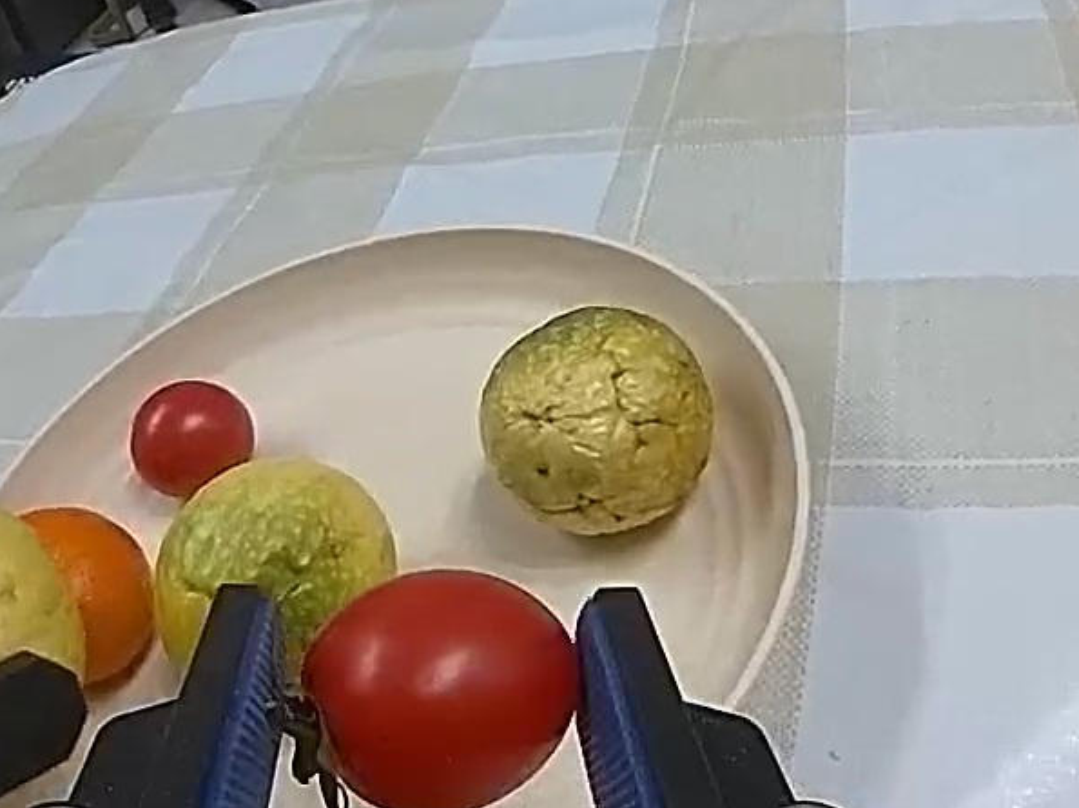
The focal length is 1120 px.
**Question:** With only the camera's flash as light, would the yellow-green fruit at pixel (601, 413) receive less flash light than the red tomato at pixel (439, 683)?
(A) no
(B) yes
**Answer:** B

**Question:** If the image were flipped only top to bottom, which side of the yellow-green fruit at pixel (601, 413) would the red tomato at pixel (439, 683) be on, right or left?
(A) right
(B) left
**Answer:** B

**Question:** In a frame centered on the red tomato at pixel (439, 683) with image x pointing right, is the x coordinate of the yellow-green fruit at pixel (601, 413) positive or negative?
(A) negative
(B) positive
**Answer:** B

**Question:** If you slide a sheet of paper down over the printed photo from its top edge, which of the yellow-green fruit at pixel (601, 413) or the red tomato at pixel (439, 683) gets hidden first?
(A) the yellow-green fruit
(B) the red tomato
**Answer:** A

